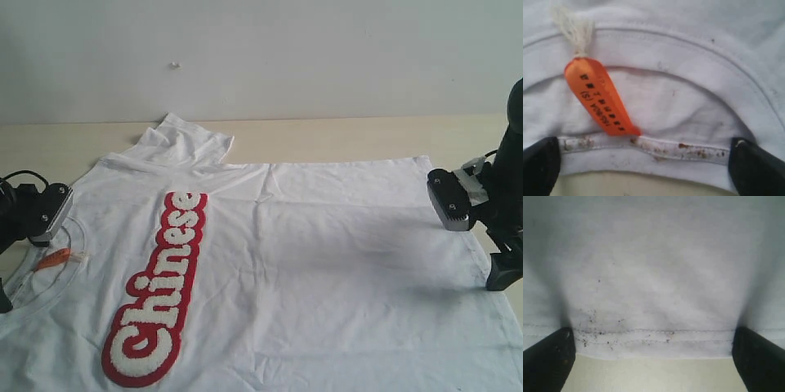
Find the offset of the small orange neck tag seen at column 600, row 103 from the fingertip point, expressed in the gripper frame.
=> left: 0.022 m, up: 0.033 m, back: 0.007 m
